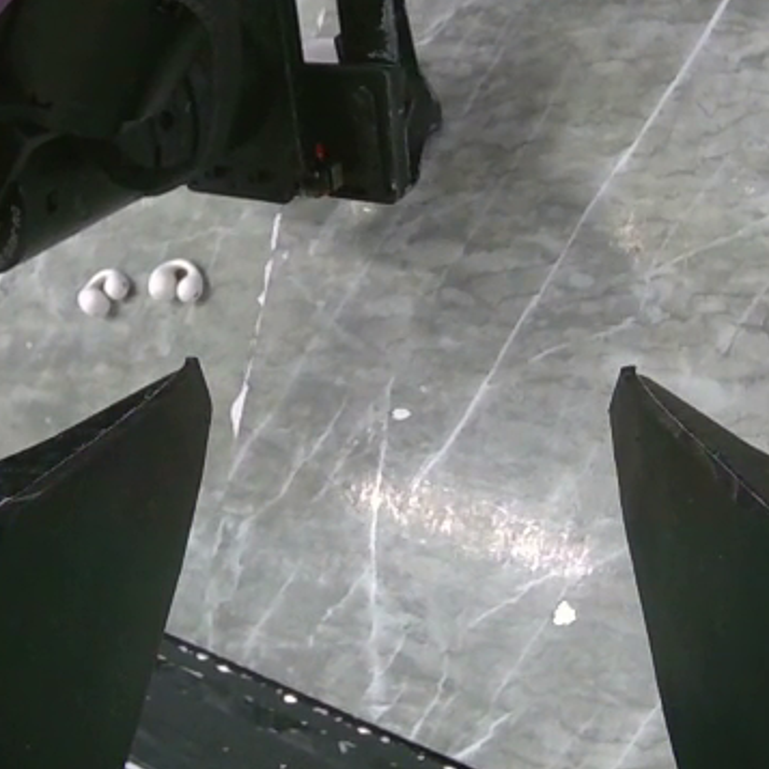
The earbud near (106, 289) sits 336mm from the gripper's fingertips.
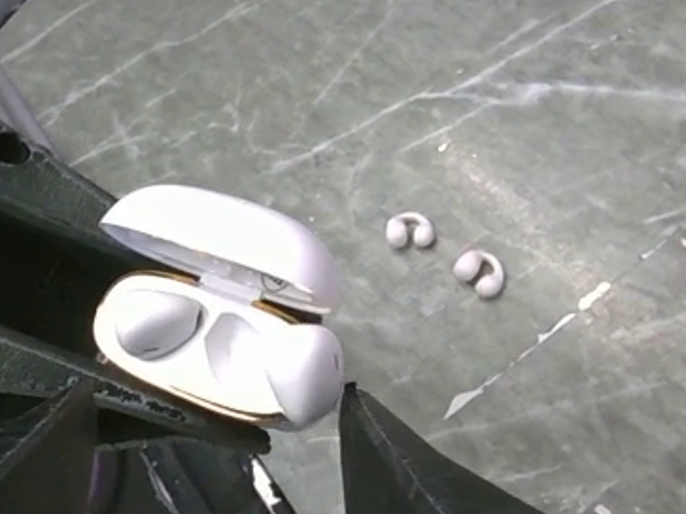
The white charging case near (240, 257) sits 31mm from the gripper's fingertips.
